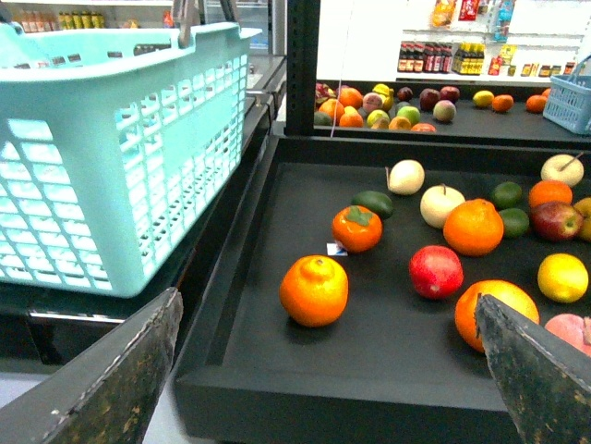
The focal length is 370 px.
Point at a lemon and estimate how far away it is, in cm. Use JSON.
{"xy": [562, 276], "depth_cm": 55.7}
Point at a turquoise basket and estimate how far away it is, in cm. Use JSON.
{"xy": [112, 149], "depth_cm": 23.8}
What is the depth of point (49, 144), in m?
0.22
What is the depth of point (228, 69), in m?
0.44
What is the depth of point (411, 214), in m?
0.81
